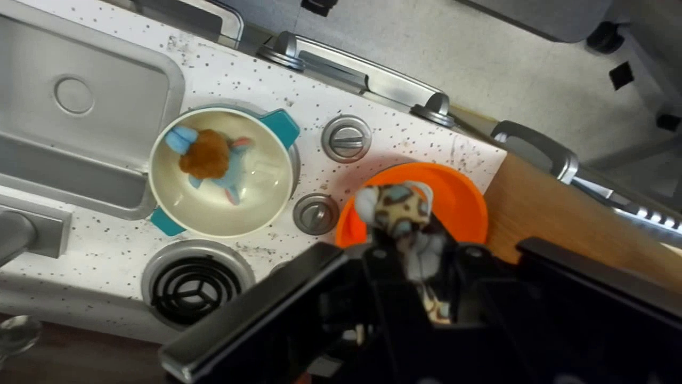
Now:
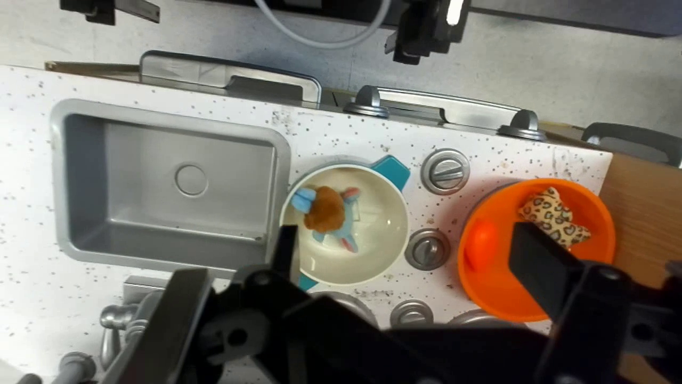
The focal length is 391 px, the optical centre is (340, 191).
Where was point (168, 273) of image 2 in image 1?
[27, 194]
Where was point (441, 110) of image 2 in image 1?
[366, 76]
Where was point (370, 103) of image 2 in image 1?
[283, 51]
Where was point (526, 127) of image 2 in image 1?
[437, 110]
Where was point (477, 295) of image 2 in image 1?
hidden
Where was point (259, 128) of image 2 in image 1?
[151, 51]
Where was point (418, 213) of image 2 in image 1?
[313, 176]
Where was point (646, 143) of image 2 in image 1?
[538, 149]
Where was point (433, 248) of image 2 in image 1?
[320, 214]
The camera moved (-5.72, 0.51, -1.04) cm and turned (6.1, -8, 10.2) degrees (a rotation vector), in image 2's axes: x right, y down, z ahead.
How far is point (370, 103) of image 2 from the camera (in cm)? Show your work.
Match in image 1: (283, 51)
Lens distortion: small
Without the rotation = (283, 51) rotated by (-6.1, 8, -10.2) degrees = (319, 105)
Disparity in x = 319 − 370 = -51 px
Pixels from centre = 319 − 340 = -21 px
Depth = (focal length × move right − pixels from centre × move ahead) / disparity = (391 × (-5.72) − (-21) × (-1.04)) / (-51) = (-2236.52 − 21.84) / (-51) = -2258.36 / (-51) = 44.3 cm
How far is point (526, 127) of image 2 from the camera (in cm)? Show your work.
Match in image 1: (437, 110)
Lens distortion: small
Without the rotation = (437, 110) rotated by (-6.1, 8, -10.2) degrees = (482, 129)
Disparity in x = 482 − 526 = -44 px
Pixels from centre = 482 − 340 = 142 px
Depth = (focal length × move right − pixels from centre × move ahead) / disparity = (391 × (-5.72) − 142 × (-1.04)) / (-44) = (-2236.52 − (-147.68)) / (-44) = -2088.84 / (-44) = 47.5 cm
